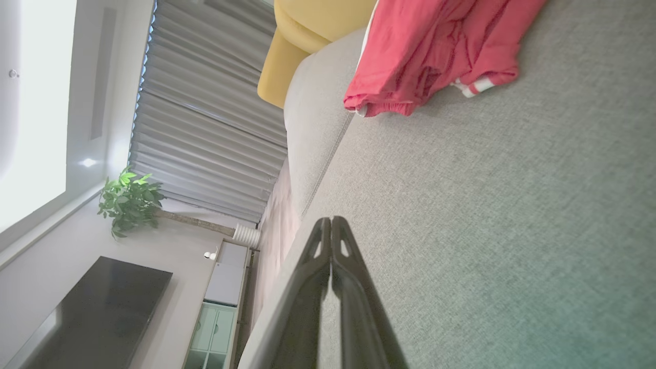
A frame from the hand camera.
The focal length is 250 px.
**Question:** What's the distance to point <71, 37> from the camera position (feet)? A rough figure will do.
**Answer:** 7

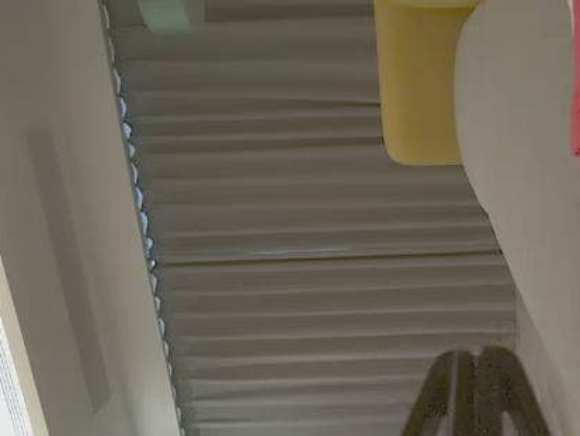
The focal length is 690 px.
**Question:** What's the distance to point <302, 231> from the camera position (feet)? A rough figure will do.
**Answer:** 13

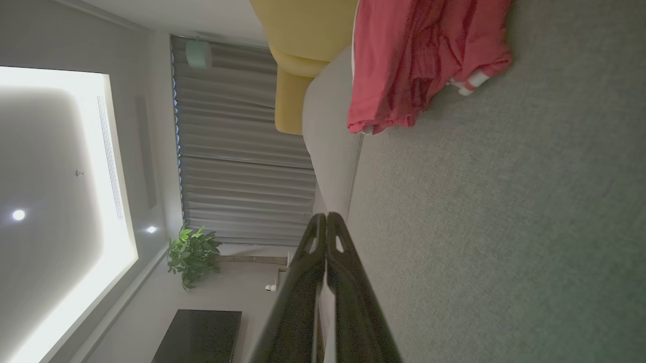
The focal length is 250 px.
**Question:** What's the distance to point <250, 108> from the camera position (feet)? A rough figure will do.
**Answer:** 12

